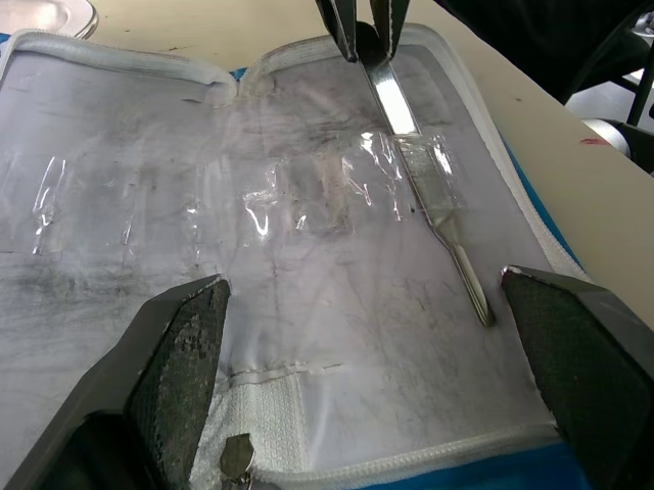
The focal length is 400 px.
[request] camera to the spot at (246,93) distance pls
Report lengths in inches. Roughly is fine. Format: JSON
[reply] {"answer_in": 6}
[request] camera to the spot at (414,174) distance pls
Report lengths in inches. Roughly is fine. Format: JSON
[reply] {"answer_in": 5}
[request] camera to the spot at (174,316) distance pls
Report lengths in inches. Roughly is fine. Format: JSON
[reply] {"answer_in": 3}
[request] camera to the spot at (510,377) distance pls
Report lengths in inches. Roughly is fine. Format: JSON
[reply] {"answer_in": 3}
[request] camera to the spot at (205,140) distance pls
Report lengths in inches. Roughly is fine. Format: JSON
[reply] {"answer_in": 6}
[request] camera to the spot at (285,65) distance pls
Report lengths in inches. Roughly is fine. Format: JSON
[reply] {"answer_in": 6}
